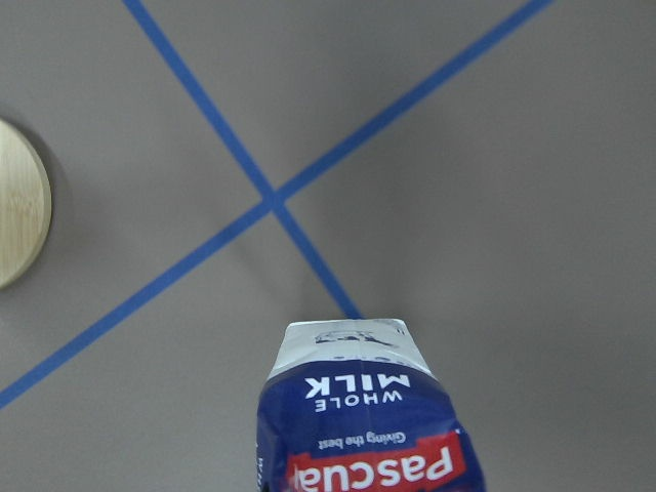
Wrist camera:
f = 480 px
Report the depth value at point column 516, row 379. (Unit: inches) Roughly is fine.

14 in.

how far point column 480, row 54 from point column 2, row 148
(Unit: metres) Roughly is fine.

0.34 m.

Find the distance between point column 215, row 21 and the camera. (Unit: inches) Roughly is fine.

13 in.

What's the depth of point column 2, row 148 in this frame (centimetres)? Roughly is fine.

32 cm.

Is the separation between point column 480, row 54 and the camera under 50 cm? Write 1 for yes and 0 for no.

1

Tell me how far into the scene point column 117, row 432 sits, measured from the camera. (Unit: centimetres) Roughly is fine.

34 cm.

